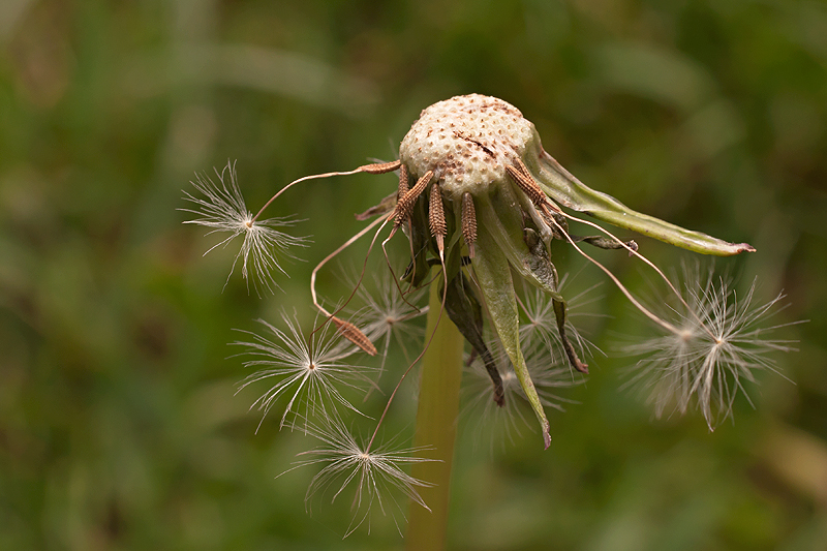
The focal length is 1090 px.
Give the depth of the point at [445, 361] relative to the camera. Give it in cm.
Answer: 6.3
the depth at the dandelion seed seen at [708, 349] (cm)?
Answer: 6.8
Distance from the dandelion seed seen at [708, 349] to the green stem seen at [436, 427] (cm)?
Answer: 1.8
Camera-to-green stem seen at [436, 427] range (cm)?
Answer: 6.3
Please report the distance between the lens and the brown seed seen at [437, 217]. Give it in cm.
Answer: 5.5
